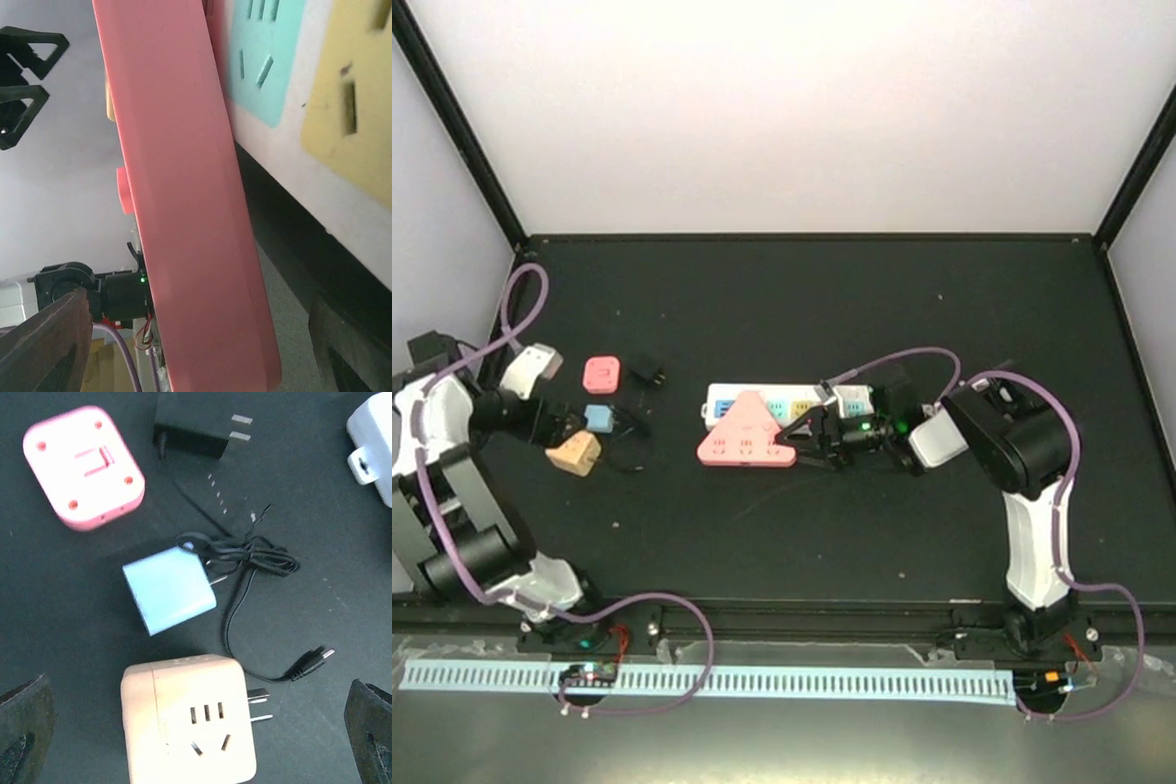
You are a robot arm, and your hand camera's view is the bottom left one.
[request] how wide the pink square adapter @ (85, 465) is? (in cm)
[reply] Roughly 5.7 centimeters.
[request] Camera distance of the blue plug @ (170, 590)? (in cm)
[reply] Roughly 17.9 centimeters.
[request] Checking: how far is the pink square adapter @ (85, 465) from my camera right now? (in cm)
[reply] Roughly 19.1 centimeters.
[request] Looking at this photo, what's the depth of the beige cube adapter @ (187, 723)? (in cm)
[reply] Roughly 14.4 centimeters.
